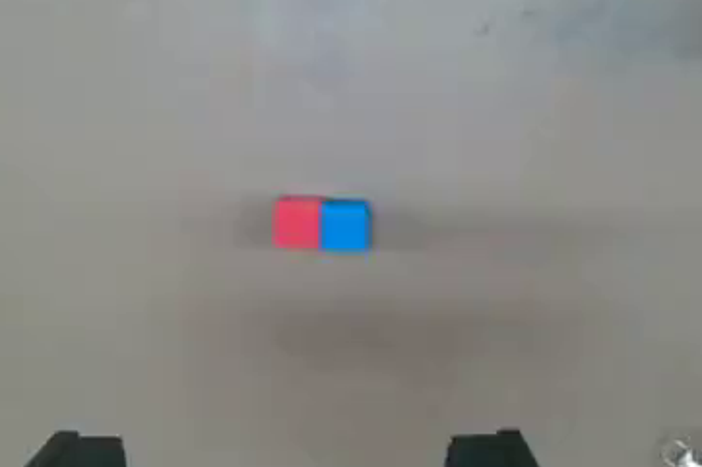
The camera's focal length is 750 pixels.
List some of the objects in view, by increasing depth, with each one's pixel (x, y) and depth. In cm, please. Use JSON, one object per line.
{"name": "blue cube", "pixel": [346, 227], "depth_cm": 56.8}
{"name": "red cube", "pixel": [297, 219], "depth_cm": 57.0}

